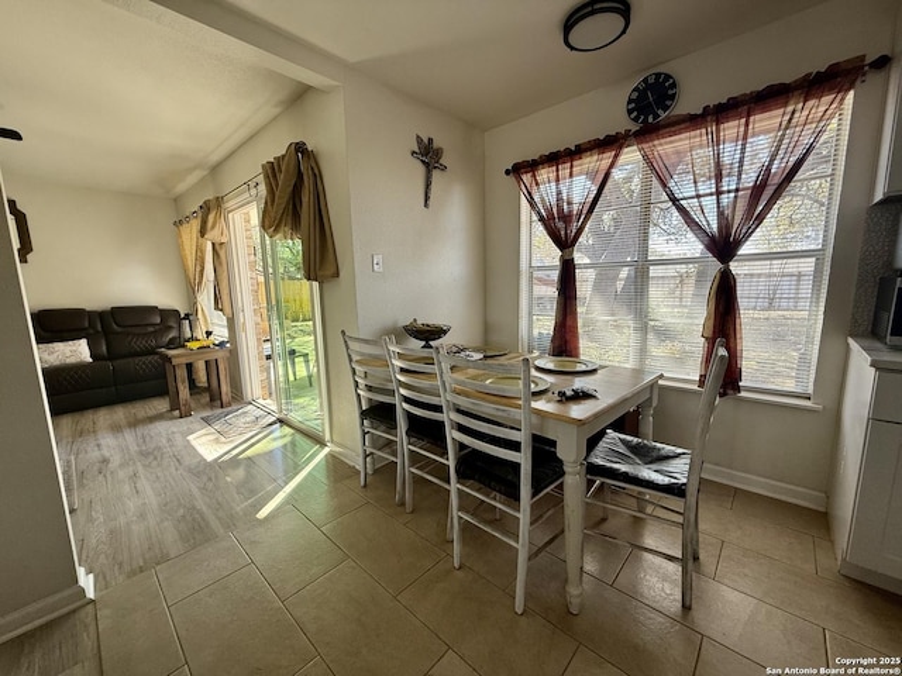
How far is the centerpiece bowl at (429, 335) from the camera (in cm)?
232.6
